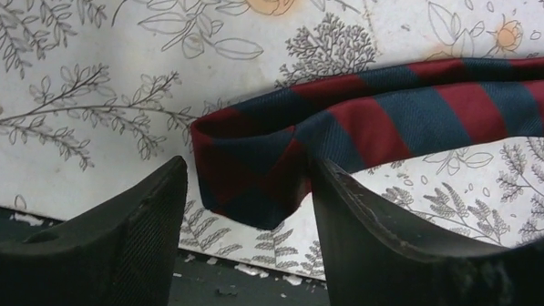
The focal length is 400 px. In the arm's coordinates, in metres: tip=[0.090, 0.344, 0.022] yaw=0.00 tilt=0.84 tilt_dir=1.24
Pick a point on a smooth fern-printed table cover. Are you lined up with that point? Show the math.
Smooth fern-printed table cover: at (78, 19)
Where the gripper would land if it went straight down: (244, 164)
Error right in the picture ~ -0.059 m
Error up in the picture ~ 0.054 m
Picture right, in the arm's axes = (cos(yaw), sin(yaw)) = (cos(0.00), sin(0.00)) = (1.000, 0.000)
Picture up, in the arm's axes = (-sin(yaw), cos(yaw)) = (0.000, 1.000)
Move = error right * picture right + error up * picture up = -0.059 * (1.000, 0.000) + 0.054 * (0.000, 1.000) = (-0.059, 0.054) m
Goal = tip + move = (0.090, 0.344) + (-0.059, 0.054) = (0.031, 0.398) m
Length of the move = sqrt((-0.059)**2 + 0.054**2) = 0.080 m
Lined up (within 0.02 m)? 0.080 >= 0.02, so no
